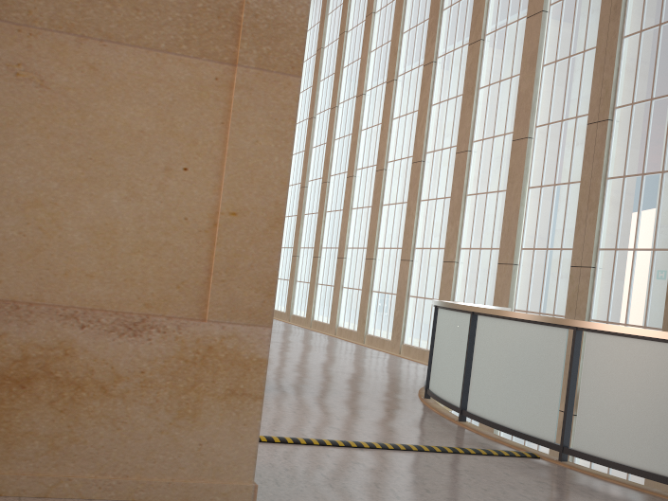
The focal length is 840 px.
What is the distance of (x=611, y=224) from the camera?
1986 cm

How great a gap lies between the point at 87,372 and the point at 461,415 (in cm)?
756

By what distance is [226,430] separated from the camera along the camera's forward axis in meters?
6.71

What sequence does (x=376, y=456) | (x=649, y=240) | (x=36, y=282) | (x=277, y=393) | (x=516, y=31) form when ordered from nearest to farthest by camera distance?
(x=36, y=282), (x=376, y=456), (x=277, y=393), (x=649, y=240), (x=516, y=31)

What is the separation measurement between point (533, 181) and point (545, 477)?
14.7 metres

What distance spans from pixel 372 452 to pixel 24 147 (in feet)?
17.6

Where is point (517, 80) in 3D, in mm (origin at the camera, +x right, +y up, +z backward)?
(5259, 4862, -24555)

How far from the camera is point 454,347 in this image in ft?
44.0

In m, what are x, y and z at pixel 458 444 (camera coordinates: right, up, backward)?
(1.59, -2.49, -10.80)

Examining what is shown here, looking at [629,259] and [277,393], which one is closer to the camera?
[277,393]

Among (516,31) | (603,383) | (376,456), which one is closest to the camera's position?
(376,456)

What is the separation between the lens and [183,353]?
6.58 m

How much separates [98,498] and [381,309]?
25532 mm

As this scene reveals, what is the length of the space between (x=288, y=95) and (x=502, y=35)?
2028cm

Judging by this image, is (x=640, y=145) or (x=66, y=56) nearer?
(x=66, y=56)

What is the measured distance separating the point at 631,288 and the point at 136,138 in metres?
14.9

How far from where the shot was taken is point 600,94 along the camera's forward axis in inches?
813

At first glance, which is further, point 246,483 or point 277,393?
point 277,393

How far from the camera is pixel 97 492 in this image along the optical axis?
633cm

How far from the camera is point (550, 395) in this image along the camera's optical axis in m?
10.7

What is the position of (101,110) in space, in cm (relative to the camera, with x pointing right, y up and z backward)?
(-179, 108, -639)

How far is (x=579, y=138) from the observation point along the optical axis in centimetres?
2145

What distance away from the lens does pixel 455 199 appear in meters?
26.9
